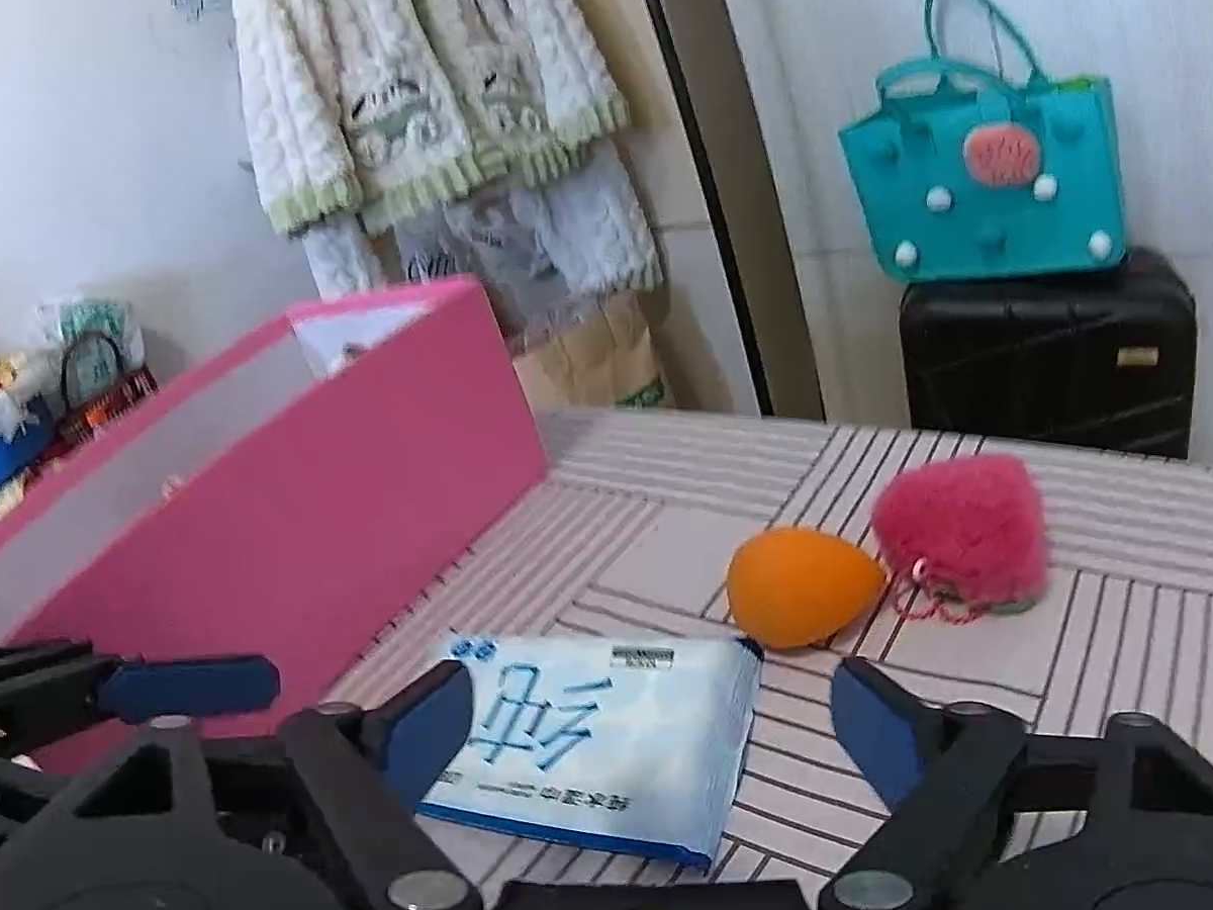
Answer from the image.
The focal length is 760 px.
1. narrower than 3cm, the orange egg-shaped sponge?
no
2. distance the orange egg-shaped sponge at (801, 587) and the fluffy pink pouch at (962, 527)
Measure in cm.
6cm
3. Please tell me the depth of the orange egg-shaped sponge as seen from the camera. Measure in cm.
24cm
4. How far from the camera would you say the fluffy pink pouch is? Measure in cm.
23cm
